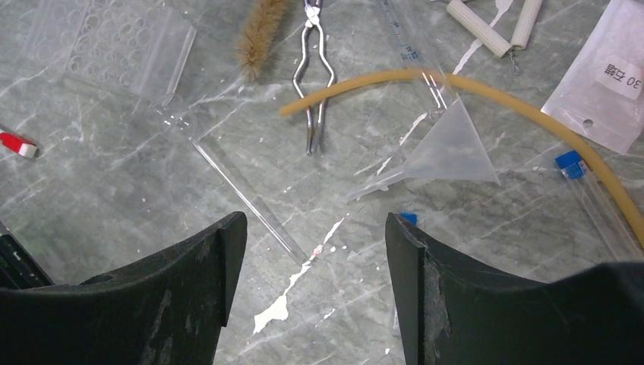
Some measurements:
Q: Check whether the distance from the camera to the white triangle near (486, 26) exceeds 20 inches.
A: nope
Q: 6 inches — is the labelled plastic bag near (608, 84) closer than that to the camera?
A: nope
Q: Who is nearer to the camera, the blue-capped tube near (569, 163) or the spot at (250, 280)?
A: the blue-capped tube near (569, 163)
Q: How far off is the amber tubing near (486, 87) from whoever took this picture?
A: roughly 9.2 inches
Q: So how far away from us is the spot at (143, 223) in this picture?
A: roughly 11.3 inches
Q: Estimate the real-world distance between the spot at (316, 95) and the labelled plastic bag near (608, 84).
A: roughly 7.9 inches
